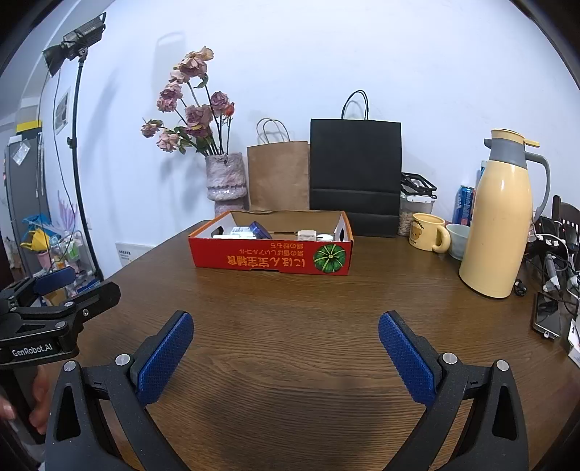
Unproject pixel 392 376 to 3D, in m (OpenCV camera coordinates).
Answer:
(0.117, 0.145, 0.195)

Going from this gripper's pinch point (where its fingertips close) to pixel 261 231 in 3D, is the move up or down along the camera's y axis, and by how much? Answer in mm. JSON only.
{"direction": "up", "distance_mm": 70}

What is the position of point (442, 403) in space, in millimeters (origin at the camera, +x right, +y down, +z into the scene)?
(48, 49, 42)

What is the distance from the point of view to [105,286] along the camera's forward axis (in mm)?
118

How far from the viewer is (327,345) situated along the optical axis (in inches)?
9.97

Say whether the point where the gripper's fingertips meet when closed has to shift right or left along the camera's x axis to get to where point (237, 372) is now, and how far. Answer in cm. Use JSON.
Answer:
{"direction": "left", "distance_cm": 5.6}

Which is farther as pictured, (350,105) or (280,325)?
(350,105)

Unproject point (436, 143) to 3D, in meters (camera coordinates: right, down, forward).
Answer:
(0.482, -0.328, 0.539)

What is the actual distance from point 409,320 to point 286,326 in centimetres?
18.0

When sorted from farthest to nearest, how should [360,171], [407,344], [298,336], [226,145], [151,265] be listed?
[226,145], [360,171], [151,265], [298,336], [407,344]

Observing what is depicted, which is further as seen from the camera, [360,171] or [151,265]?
[360,171]

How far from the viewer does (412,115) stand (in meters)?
0.527

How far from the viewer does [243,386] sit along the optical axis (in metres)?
0.200

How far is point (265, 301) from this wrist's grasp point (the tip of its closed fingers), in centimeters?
22.3

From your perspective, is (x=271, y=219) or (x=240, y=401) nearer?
(x=240, y=401)

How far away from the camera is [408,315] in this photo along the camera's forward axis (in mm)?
287

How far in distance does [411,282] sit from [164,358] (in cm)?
40.9

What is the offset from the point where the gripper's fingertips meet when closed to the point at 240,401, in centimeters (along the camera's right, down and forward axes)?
(-4.8, 12.1, 5.2)

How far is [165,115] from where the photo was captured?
0.705 meters

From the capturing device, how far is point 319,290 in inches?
14.44

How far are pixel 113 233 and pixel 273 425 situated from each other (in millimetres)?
1380

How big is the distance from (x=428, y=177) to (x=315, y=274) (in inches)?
20.47

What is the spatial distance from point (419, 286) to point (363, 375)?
227 mm

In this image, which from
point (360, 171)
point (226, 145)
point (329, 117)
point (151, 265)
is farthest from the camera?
point (226, 145)

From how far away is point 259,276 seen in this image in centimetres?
41.8

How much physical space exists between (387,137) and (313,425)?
60.9cm

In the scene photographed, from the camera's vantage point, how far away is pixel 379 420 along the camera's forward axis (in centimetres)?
14.8
